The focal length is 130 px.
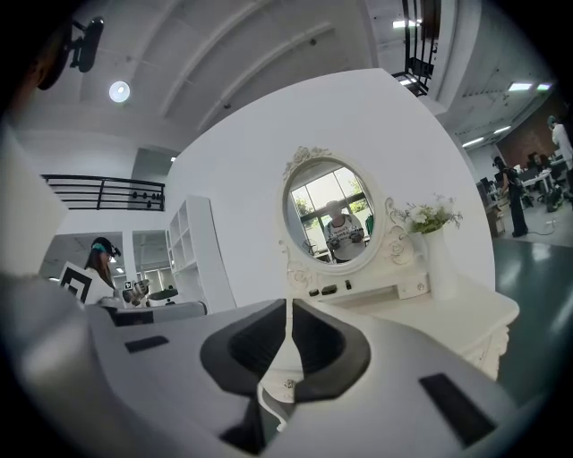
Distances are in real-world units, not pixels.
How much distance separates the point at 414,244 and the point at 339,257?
0.361 meters

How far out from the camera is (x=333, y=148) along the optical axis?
64.5 cm

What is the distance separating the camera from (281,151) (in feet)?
2.621

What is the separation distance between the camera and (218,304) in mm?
938

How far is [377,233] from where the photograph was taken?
1.824ft

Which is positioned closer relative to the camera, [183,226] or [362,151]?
[362,151]

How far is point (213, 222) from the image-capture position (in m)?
1.198

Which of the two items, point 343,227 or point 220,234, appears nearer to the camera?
point 343,227

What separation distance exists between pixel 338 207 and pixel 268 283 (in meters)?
0.645

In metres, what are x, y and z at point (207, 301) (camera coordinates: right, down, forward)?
(-0.658, 0.567, 0.926)

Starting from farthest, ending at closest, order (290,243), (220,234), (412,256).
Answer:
(220,234), (290,243), (412,256)

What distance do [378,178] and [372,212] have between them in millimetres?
167

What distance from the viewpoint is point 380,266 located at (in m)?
0.548

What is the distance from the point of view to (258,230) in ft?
2.917

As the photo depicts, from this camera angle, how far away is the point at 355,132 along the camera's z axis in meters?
0.590

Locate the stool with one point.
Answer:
[282,384]

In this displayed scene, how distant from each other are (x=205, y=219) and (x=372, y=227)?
135.1 centimetres

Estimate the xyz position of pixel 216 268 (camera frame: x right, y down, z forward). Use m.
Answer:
(-0.615, 0.322, 1.049)
